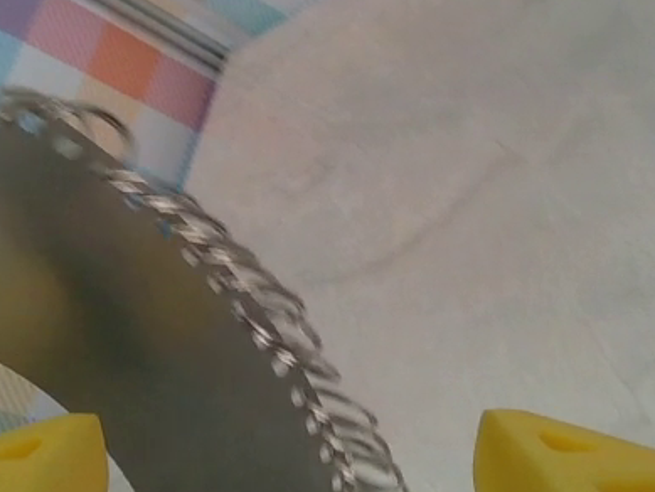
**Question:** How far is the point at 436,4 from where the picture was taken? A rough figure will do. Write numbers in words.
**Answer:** Fifty-eight centimetres

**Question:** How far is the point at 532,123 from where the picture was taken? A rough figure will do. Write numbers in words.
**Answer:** Forty-four centimetres

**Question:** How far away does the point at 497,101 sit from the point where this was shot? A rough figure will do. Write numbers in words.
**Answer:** Forty-eight centimetres

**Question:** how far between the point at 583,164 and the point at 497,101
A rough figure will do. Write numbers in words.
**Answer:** Ten centimetres

